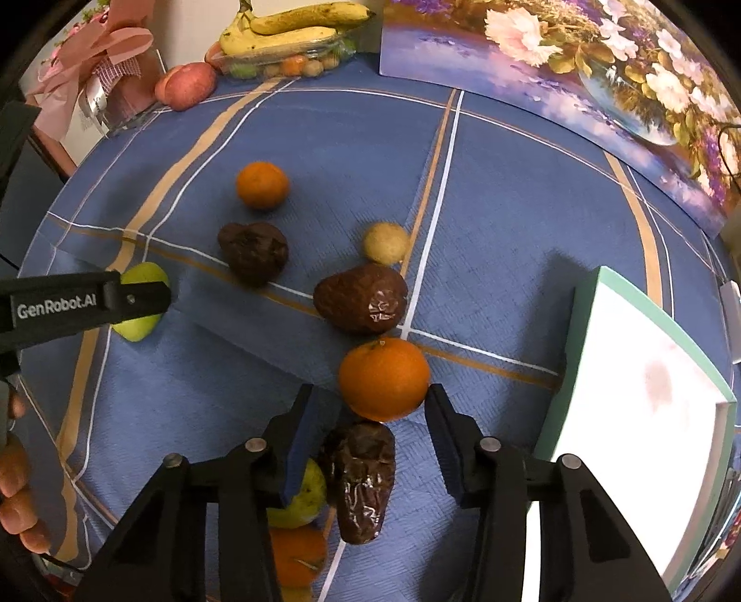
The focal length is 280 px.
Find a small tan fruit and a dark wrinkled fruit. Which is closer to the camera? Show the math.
Small tan fruit: pixel (385, 243), depth ≈ 13.9 cm
Dark wrinkled fruit: pixel (359, 482), depth ≈ 9.4 cm
Depths: 9.4 < 13.9
Closer: dark wrinkled fruit
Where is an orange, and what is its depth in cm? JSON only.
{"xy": [296, 556], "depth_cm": 8.3}
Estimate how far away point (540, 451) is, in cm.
10.9
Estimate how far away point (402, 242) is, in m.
0.141
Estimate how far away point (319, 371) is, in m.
0.138
